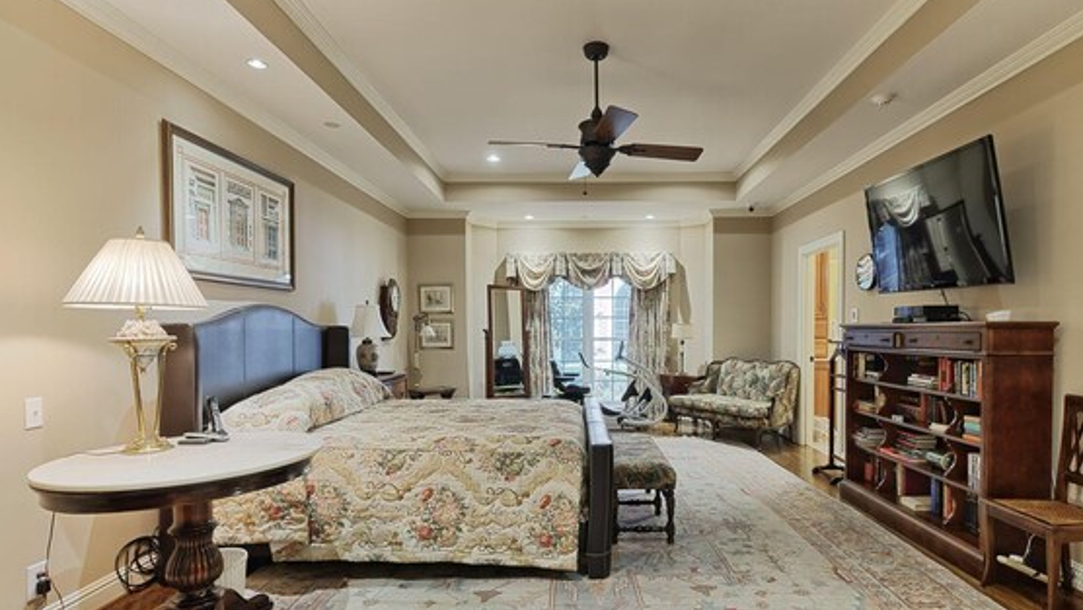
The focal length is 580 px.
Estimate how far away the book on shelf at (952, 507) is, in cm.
343.0
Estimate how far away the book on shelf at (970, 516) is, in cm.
338.7
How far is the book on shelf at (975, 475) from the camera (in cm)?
318.2
